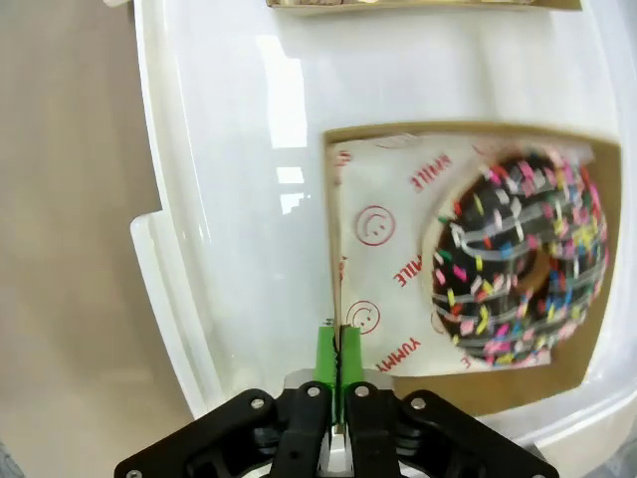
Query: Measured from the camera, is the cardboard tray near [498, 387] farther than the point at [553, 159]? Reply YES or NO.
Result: YES
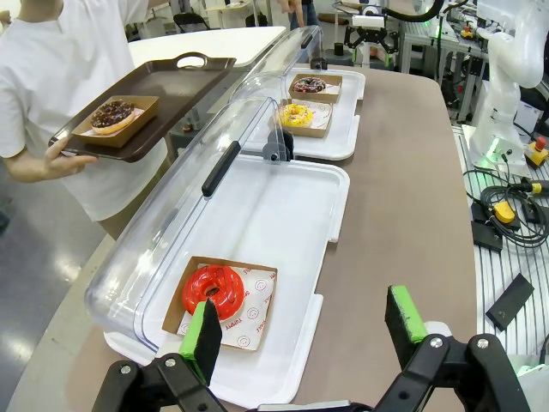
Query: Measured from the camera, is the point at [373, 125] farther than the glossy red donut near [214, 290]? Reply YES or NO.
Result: YES
